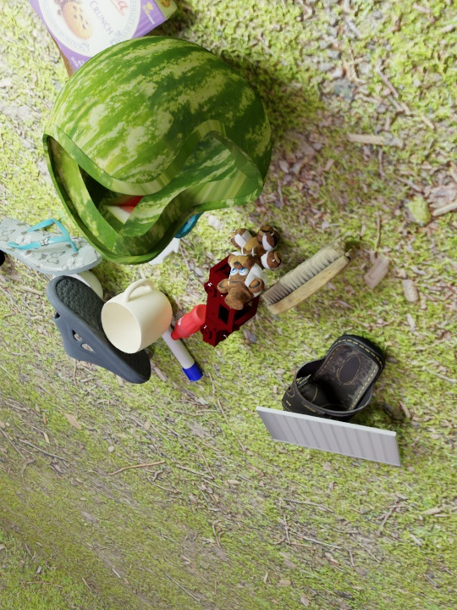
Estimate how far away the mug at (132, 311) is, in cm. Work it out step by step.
Edges: (107, 338), (166, 296)
Real size parallel to the image plane ≈ 12.2 cm
Size in the image = √((166 − 107)² + (338 − 296)²) = 72 px
Focal length ≈ 780 px
Depth = focal length × real size ÷ size in the image = 780 × 12.2 ÷ 72 = 132.2 cm
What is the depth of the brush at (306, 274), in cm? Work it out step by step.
Edges: (267, 309), (350, 250)
Real size parallel to the image plane ≈ 13.7 cm
Size in the image = √((350 − 267)² + (309 − 250)²) = 102 px
Depth = focal length × real size ÷ size in the image = 780 × 13.7 ÷ 102 = 104.8 cm
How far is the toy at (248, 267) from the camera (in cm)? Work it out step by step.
Edges: (265, 224), (239, 310)
Real size parallel to the image plane ≈ 12.3 cm
Size in the image = √((265 − 239)² + (310 − 224)²) = 90 px
Depth = focal length × real size ÷ size in the image = 780 × 12.3 ÷ 90 = 106.6 cm
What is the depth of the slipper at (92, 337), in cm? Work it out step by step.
Edges: (53, 278), (140, 383)
Real size parallel to the image plane ≈ 24.1 cm
Size in the image = √((140 − 53)² + (383 − 278)²) = 136 px
Depth = focal length × real size ÷ size in the image = 780 × 24.1 ÷ 136 = 138.2 cm
